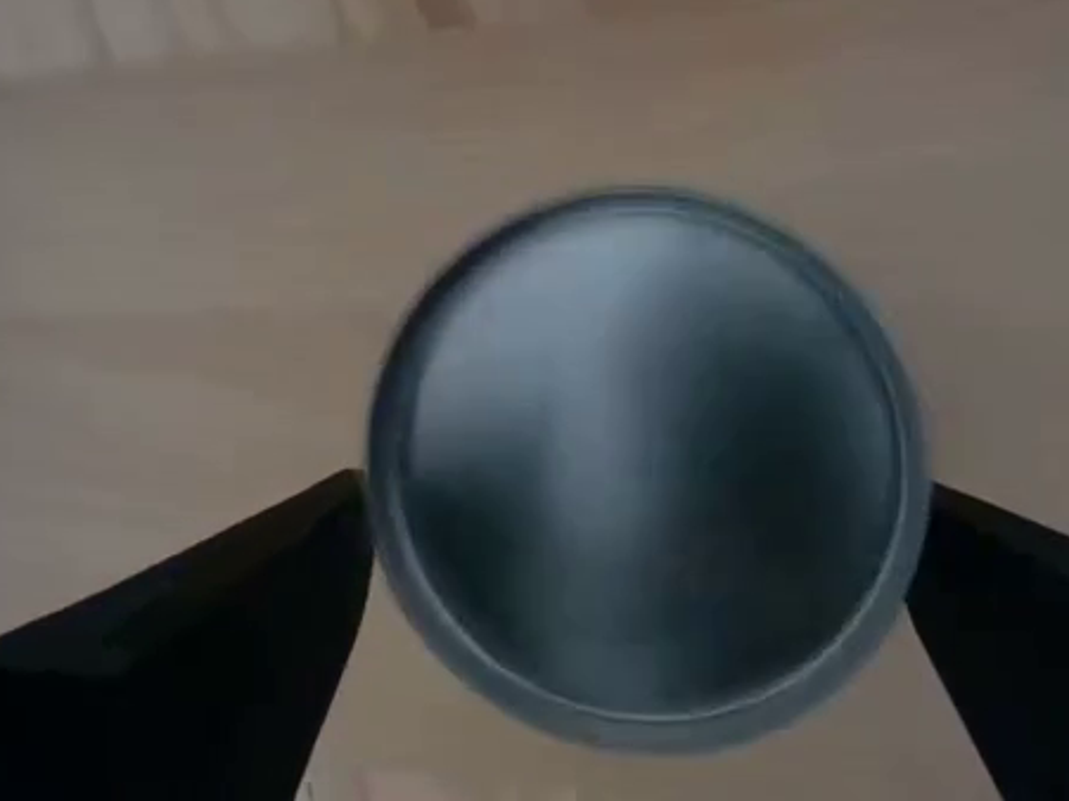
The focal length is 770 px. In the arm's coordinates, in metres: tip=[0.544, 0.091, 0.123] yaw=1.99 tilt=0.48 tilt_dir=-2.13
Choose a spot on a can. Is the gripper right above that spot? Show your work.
Can: pixel (648, 456)
Going straight down, the gripper lands at: (652, 515)
Offset right in the picture ≈ 0.003 m
Offset up in the picture ≈ 0.010 m
Picture right, in the arm's axes = (cos(yaw), sin(yaw)) = (cos(1.99), sin(1.99)) = (-0.407, 0.913)
Picture up, in the arm's axes = (-sin(yaw), cos(yaw)) = (-0.913, -0.407)
Move = offset right × picture right + offset up × picture up = 0.003 × (-0.407, 0.913) + 0.010 × (-0.913, -0.407) = (-0.010, -0.001) m
New position = tip + move = (0.544, 0.091) + (-0.010, -0.001) = (0.534, 0.090) m
Length of the move = √((-0.010)² + (-0.001)²) = 0.010 m
Lined up (within 0.02 m)? 0.010 < 0.02, so yes
